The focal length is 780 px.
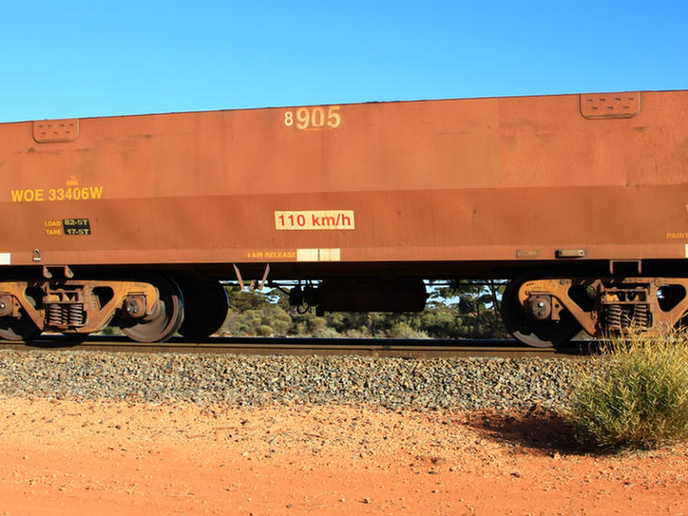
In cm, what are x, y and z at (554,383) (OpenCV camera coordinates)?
(222, 132, 823)

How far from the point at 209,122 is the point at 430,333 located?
8876 millimetres

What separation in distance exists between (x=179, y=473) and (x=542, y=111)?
6294 millimetres

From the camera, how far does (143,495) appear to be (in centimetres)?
561

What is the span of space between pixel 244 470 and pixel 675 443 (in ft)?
11.6

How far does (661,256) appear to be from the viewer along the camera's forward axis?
31.1 feet

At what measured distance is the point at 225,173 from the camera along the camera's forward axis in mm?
10505

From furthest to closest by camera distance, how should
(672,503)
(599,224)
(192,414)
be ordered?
(599,224) > (192,414) > (672,503)

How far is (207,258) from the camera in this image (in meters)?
10.7

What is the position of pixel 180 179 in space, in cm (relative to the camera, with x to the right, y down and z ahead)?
(-224, -108, 1066)

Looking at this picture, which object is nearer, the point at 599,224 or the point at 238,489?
the point at 238,489

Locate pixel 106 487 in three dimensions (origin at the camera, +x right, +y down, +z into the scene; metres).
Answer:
(-1.75, 1.69, 5.78)

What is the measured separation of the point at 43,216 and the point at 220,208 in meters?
2.73

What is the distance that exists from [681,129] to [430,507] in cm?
630

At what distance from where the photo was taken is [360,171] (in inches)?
397

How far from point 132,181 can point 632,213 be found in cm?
662

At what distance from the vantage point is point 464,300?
16.2 meters

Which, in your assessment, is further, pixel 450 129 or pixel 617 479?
pixel 450 129

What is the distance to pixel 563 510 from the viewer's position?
5.16 meters

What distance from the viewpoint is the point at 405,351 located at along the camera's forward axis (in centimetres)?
979

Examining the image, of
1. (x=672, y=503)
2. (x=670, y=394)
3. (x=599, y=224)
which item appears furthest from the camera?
(x=599, y=224)

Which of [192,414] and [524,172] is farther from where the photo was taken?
[524,172]

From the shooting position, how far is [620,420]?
6327 millimetres
